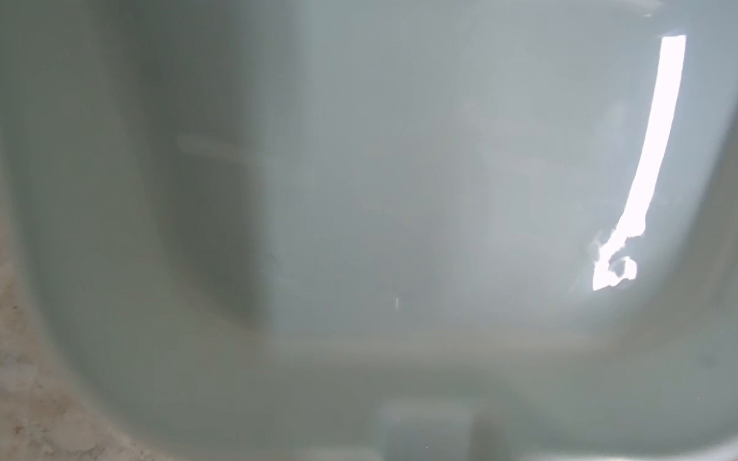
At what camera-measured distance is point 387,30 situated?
0.072 metres

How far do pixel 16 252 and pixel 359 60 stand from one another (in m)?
0.082

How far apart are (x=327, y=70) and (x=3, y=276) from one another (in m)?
0.089

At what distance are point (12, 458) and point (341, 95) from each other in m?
0.143

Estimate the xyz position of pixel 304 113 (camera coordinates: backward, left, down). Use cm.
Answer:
(-8.0, 1.1, -2.0)

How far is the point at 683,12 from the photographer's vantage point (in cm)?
6.2

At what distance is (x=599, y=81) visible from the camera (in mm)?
68

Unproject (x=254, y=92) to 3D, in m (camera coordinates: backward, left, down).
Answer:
(-0.081, 0.020, -0.023)

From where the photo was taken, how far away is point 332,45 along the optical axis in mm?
75

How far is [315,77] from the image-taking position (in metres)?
0.077

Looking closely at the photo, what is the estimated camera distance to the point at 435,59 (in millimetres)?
72

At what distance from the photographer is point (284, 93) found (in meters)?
0.080

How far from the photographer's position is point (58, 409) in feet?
0.410

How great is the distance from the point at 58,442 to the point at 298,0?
0.439ft

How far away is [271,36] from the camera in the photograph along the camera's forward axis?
0.251 feet

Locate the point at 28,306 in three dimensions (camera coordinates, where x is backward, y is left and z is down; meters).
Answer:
(-0.102, 0.073, 0.016)
